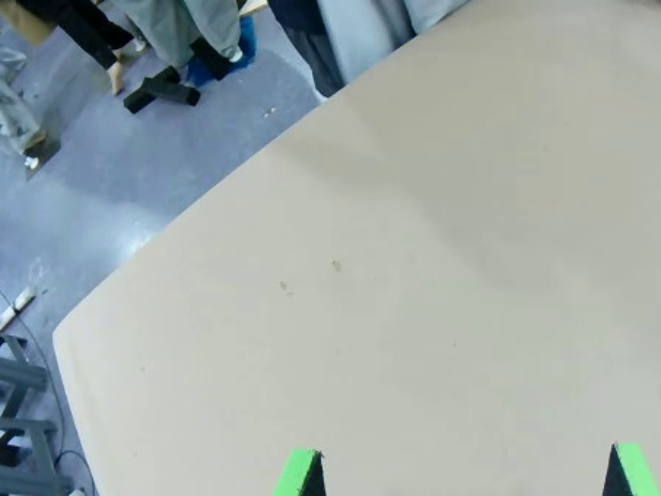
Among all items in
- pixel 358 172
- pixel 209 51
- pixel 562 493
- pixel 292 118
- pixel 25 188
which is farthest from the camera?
pixel 25 188

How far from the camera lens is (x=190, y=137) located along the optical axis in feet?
6.548

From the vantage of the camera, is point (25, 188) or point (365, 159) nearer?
point (365, 159)

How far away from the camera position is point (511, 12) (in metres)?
0.543

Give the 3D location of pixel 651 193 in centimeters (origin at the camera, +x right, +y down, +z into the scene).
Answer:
(28.4, -5.2, 40.7)

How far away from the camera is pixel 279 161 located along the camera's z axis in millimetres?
582

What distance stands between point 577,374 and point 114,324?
0.501 meters

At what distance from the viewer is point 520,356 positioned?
1.326 feet

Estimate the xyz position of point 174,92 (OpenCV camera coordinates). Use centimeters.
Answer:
(-65.4, -64.6, 207.2)

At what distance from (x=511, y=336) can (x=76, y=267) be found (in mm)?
1976

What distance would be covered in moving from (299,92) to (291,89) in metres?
0.046

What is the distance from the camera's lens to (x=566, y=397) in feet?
1.234

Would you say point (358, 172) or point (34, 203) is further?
point (34, 203)

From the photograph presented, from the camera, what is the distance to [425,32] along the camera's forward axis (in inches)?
22.70

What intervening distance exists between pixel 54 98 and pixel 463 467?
297.3cm

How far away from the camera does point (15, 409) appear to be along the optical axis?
5.958 ft

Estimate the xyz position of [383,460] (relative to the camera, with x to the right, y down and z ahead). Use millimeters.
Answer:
(42, 177, 415)

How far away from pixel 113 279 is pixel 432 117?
1.387 ft

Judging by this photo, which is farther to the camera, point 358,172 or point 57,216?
point 57,216

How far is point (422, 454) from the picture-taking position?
0.405 meters

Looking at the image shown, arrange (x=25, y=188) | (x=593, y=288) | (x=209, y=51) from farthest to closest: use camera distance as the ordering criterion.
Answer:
(x=25, y=188)
(x=209, y=51)
(x=593, y=288)

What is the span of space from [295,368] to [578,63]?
421mm

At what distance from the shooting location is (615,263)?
40.0cm
